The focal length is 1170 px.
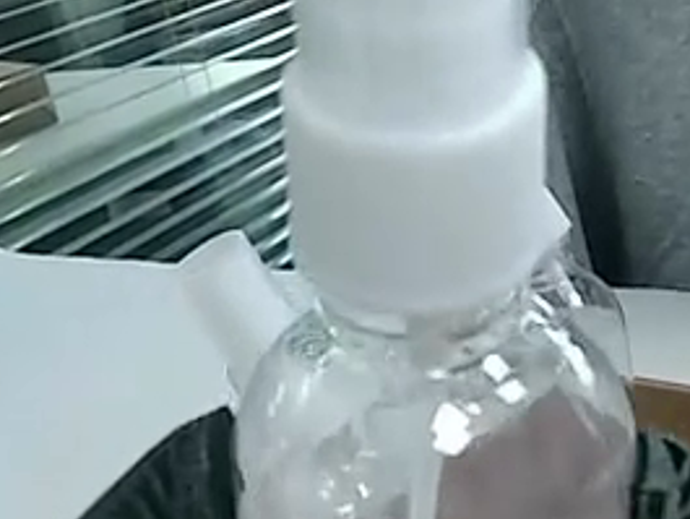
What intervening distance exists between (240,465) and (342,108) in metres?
0.043

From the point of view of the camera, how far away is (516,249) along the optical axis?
0.362ft

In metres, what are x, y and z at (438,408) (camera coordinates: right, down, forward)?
(0.009, 0.015, 0.115)

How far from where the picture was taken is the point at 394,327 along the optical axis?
11.4cm

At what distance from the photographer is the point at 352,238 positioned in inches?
4.29

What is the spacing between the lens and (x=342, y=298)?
114 millimetres

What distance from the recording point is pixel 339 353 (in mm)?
119

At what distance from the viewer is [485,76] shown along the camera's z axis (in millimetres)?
101

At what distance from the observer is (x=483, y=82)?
0.333ft

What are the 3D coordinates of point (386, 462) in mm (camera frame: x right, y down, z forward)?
(4, 20, 116)

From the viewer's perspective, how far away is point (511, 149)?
10.5 cm

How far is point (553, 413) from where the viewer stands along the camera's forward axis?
0.117 metres

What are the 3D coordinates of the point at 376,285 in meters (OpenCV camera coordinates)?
(0.003, 0.002, 0.110)
